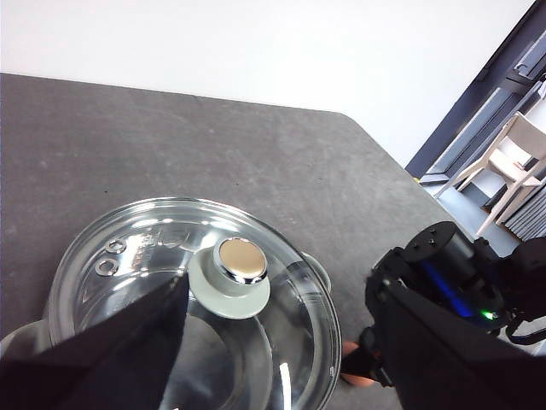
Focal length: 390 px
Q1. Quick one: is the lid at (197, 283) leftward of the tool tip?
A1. yes

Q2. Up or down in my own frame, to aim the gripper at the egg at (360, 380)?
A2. In the gripper's own frame, the vertical direction toward the egg at (360, 380) is down.

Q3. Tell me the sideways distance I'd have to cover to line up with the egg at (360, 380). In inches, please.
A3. Looks like 3.9 in right.

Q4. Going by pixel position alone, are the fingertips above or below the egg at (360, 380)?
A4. In the photo, the fingertips are above the egg at (360, 380).

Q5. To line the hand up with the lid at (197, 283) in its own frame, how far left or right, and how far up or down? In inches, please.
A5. It's 2.4 in left and 3.4 in down in the gripper's frame.

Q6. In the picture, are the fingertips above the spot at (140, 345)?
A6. Yes.

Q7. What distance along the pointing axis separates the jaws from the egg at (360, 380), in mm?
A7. Still 256 mm.

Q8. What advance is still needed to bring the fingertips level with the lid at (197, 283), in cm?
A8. 13.8 cm more.

